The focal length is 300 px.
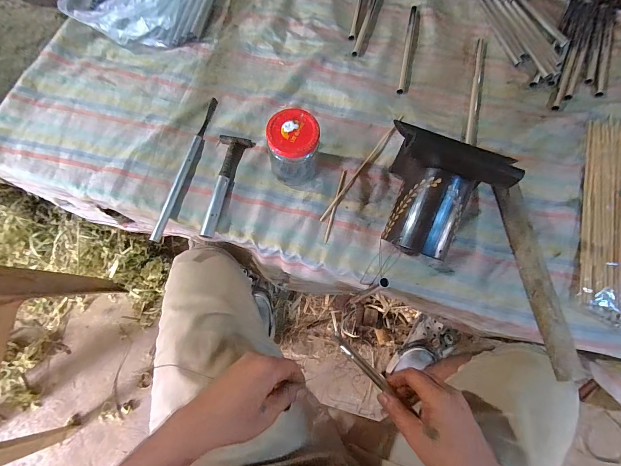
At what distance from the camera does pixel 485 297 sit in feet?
1.306

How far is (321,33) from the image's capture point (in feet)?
1.655

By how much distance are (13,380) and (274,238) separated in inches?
36.95

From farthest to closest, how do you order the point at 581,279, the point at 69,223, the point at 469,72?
1. the point at 69,223
2. the point at 469,72
3. the point at 581,279

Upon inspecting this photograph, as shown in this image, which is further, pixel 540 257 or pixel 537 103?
pixel 537 103

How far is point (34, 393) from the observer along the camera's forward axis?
817mm

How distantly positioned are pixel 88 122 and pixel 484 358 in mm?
700

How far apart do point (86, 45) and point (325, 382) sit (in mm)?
915

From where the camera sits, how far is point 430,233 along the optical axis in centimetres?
34.7

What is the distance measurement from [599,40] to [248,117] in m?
0.597

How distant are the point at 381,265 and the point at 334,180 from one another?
0.140 m

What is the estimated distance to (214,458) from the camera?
356 millimetres

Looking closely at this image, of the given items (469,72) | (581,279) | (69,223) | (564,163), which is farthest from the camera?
(69,223)

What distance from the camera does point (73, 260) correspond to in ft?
2.636

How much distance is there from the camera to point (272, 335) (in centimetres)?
85.3

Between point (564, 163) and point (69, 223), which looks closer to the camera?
point (564, 163)

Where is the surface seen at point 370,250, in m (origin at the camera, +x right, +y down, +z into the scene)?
(0.082, 0.024, 0.410)

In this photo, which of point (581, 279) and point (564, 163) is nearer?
point (581, 279)

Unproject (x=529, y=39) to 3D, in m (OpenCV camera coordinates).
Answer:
(0.369, -0.326, 0.501)

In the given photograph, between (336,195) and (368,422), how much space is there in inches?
13.83

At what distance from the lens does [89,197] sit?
1.391 ft

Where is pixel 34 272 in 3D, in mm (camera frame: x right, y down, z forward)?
(-585, 83, 631)

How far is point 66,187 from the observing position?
16.73 inches
